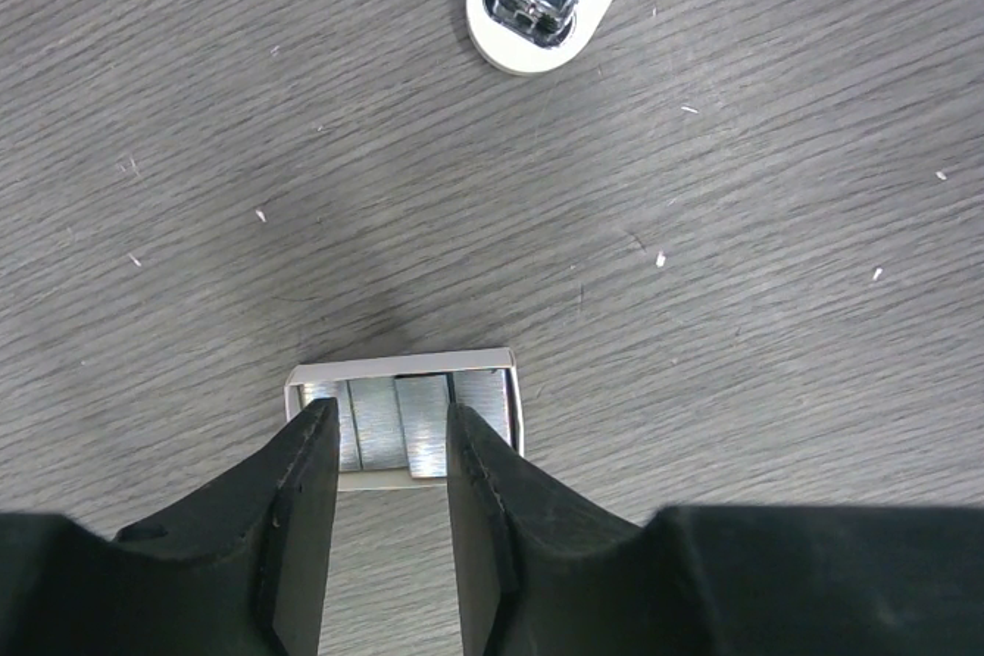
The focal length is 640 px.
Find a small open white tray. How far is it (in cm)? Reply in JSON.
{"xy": [402, 371], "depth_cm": 15.3}
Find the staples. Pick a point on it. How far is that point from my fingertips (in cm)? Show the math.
Where the fingertips would meet: pixel (386, 419), depth ≈ 14.9 cm
Staples: pixel (421, 414), depth ≈ 15.3 cm
Forward = object depth - fingertip depth = 15.3 - 14.9 = 0.4 cm
Right of the fingertips ≈ 0.8 cm
Down from the fingertips ≈ -0.1 cm
Straight-line distance = sqrt(forward^2 + right^2 + down^2) = sqrt(0.4^2 + 0.8^2 + (-0.1)^2) = 0.9 cm
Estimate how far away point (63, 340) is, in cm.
16.6
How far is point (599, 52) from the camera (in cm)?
13.5
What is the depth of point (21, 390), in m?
0.172
